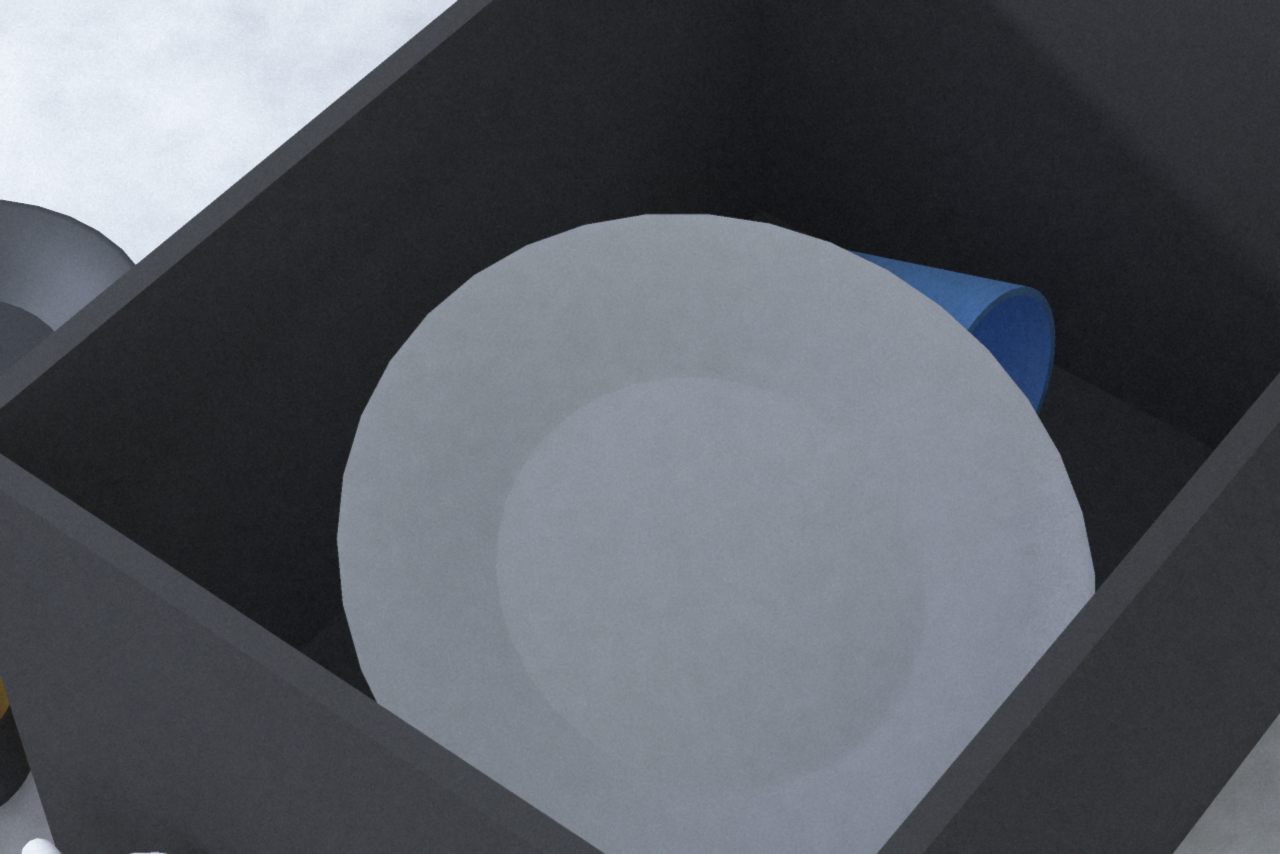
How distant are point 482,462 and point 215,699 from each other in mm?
157

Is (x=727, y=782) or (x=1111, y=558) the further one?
(x=1111, y=558)

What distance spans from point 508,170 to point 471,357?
0.294 ft

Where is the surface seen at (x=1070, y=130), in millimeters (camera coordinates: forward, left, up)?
(1012, -153, 106)

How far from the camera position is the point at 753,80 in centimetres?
109.8

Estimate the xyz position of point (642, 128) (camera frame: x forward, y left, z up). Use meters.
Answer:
(1.042, -0.001, 0.109)

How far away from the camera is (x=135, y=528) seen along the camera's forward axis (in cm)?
89.3

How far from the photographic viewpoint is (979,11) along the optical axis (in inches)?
39.51

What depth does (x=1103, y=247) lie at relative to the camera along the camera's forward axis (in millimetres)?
1040

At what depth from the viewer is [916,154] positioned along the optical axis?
1075mm

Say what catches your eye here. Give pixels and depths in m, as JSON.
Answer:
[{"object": "plate", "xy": [703, 537], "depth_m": 0.921}]

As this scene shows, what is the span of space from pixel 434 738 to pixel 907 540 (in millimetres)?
179

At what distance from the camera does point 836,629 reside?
3.011 feet

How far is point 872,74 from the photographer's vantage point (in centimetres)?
106.2

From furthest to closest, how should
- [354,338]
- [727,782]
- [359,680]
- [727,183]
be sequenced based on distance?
1. [727,183]
2. [359,680]
3. [354,338]
4. [727,782]

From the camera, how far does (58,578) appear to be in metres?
0.802

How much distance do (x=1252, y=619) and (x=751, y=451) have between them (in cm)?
17.0

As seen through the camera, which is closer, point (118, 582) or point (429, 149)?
point (118, 582)
